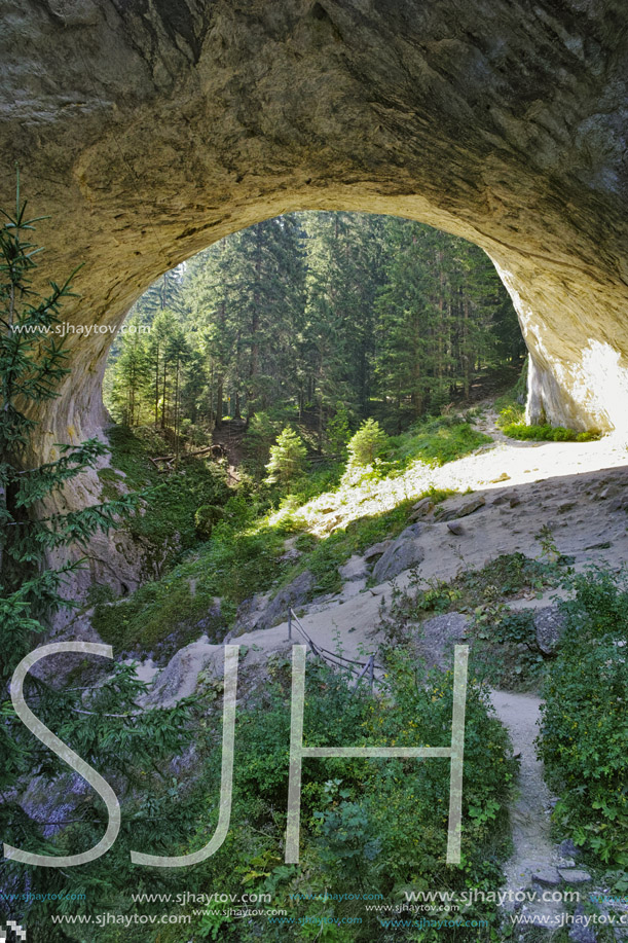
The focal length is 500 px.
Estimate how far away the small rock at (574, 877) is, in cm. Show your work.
Edge pixels: (559, 875), (591, 876)
True span ≈ 22.6 cm
Span in pixels = sqrt((591 - 559)^2 + (876 - 875)^2) = 32 px
Distance from the camera = focal length * true span / span in pixels = 500 * 22.6 / 32 = 353.1 cm
